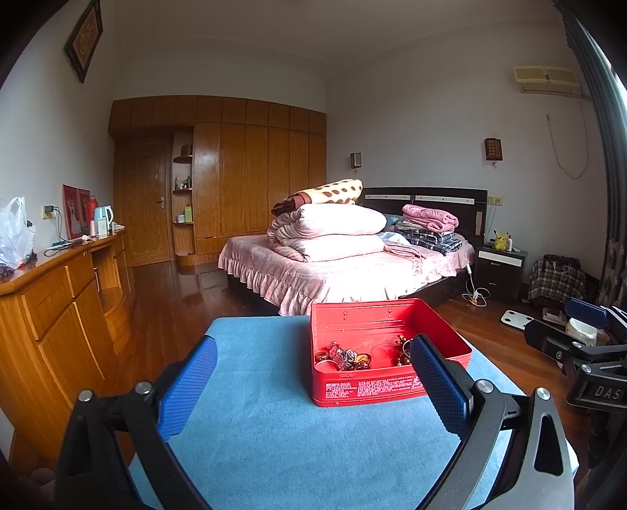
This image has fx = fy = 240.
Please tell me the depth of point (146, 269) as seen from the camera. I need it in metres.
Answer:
Estimated at 2.88 m.
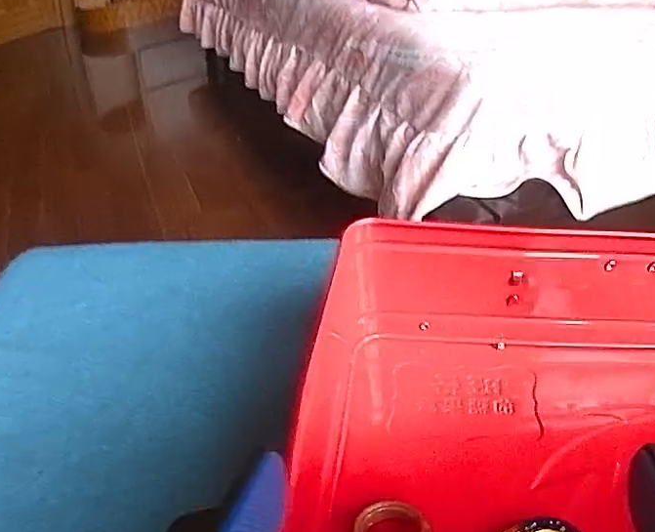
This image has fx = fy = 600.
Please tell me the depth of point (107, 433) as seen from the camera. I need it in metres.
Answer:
Estimated at 0.25 m.
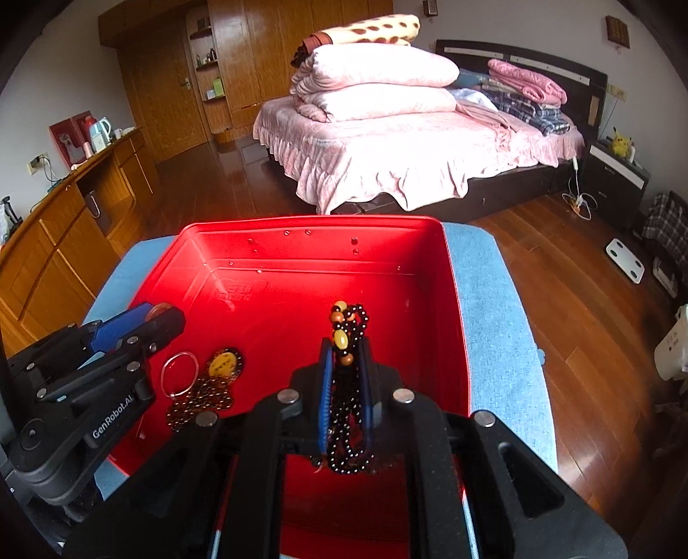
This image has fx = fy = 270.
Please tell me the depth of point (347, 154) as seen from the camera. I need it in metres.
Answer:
Estimated at 0.70 m.
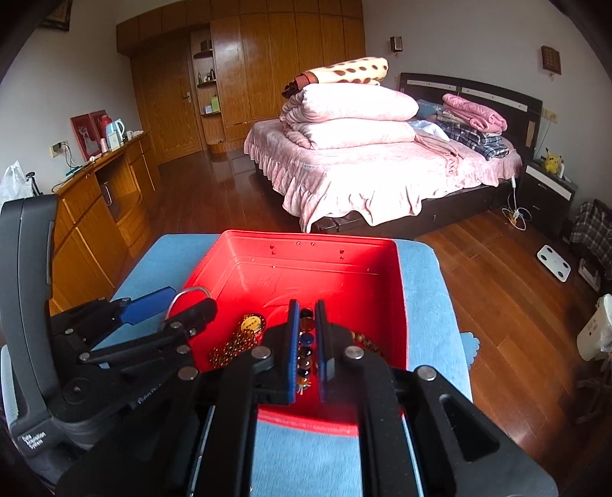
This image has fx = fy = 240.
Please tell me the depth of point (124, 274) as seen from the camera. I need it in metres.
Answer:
Estimated at 1.06 m.
